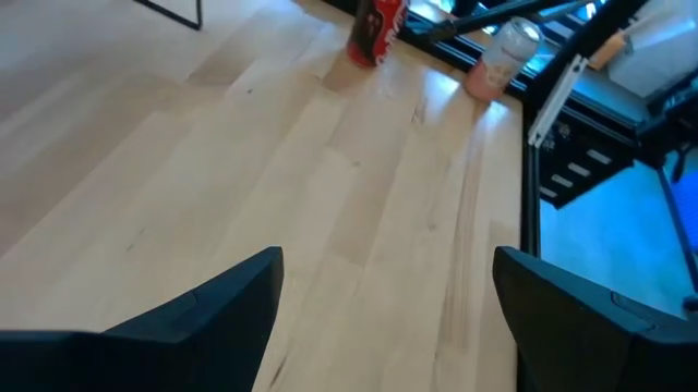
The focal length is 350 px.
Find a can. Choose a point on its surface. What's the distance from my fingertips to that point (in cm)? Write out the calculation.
Where the fingertips would meet: at (385, 261), depth ≈ 11.0 cm
Can: at (384, 28), depth ≈ 48.7 cm
Forward = object depth − fingertip depth = 48.7 − 11.0 = 37.7 cm
Right of the fingertips ≈ 3.4 cm
Down from the fingertips ≈ -25.6 cm
Straight-line distance = √(forward² + right² + down²) = √(37.7² + 3.4² + (-25.6)²) = 45.7 cm
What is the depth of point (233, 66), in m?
0.461
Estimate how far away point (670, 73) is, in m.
2.789
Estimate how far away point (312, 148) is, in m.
0.431
